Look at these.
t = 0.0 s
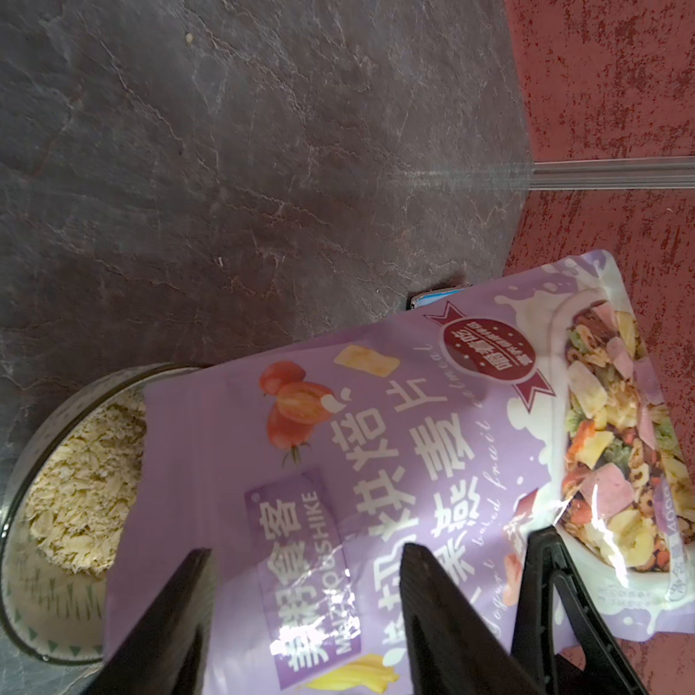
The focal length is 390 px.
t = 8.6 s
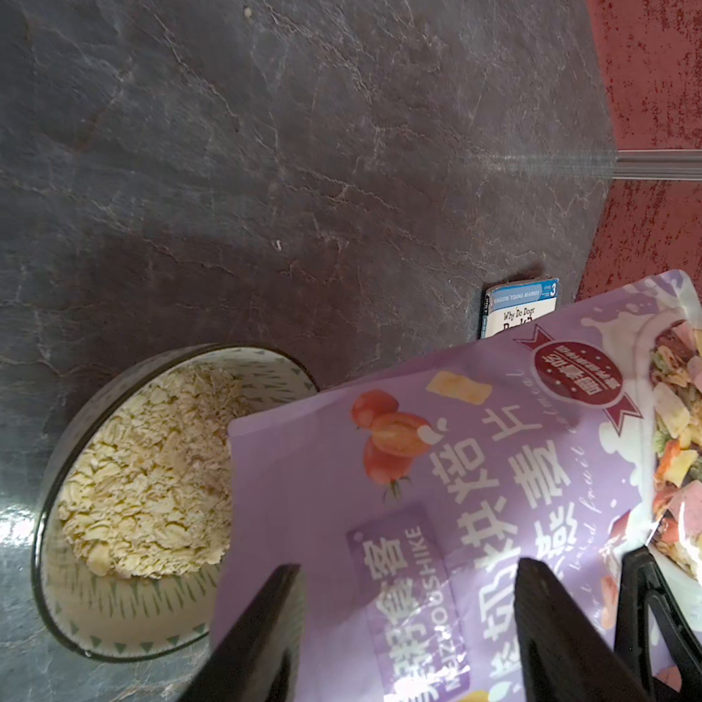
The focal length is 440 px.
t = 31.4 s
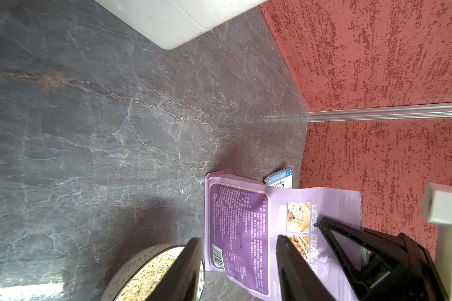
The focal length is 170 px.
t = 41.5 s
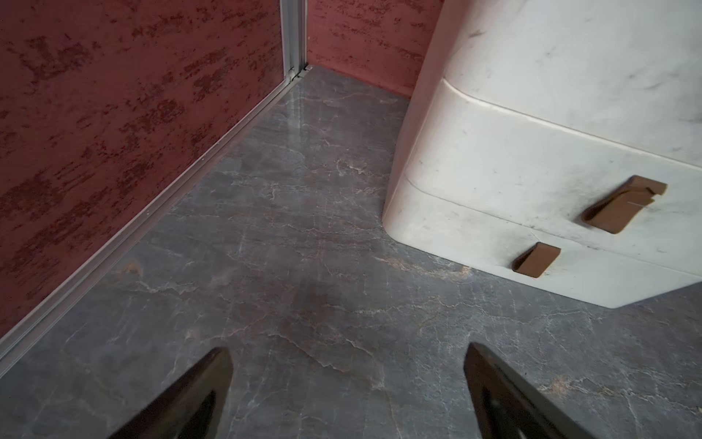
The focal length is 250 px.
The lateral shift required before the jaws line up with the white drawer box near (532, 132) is 4.3 in right.
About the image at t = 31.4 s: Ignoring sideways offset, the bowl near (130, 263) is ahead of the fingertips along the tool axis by 1.6 in.
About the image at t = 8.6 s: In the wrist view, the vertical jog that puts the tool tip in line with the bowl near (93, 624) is 2.5 in down.
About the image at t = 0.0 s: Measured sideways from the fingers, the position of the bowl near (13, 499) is 3.5 in left.
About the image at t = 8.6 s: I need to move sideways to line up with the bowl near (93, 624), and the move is 4.3 in left.
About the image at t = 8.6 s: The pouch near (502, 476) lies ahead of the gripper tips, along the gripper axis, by 2.0 in.
